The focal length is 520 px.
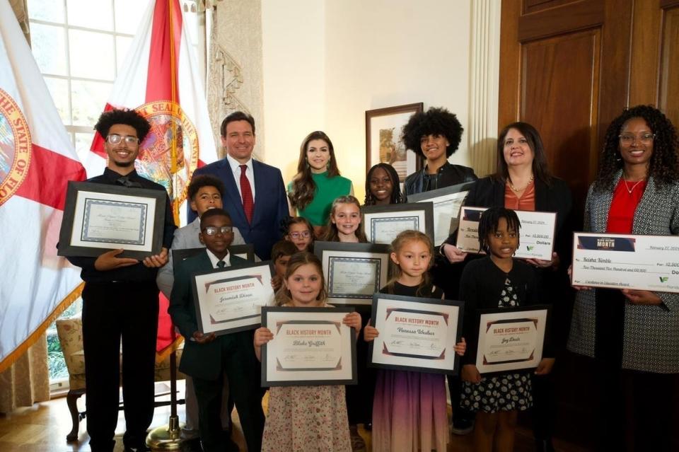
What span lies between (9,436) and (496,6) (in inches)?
181

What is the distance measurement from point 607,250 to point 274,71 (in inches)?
148

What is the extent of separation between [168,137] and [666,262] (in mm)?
3040

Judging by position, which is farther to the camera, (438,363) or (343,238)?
(343,238)

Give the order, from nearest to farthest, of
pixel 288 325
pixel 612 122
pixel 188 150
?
pixel 288 325, pixel 612 122, pixel 188 150

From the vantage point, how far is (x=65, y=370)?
15.1 ft

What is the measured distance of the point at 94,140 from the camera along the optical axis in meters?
3.42

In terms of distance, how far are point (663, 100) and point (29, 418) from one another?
4813mm

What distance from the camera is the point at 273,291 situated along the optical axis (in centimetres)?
256

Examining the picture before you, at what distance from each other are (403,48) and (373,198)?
71.4 inches

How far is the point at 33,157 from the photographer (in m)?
3.03

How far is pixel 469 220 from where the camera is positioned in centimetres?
279

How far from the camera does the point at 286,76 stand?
5273 mm

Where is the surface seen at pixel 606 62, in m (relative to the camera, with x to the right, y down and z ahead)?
(1.61, -0.99, 3.12)

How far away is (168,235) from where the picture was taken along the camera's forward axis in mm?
2910

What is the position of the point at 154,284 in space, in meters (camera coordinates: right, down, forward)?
(-1.04, 0.33, 2.91)

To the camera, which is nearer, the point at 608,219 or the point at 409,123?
the point at 608,219

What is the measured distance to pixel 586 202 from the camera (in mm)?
2814

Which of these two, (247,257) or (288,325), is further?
(247,257)

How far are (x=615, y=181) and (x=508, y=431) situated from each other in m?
1.39

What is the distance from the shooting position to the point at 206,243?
8.61 ft

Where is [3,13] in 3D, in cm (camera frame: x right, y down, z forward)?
(-194, -123, 298)

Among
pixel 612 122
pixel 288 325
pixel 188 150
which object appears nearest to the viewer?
pixel 288 325
